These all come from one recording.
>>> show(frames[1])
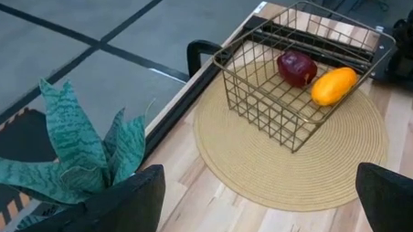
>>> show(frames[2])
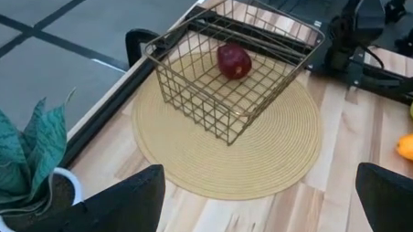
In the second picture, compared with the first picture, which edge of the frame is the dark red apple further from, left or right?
Right.

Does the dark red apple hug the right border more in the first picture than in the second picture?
Yes.

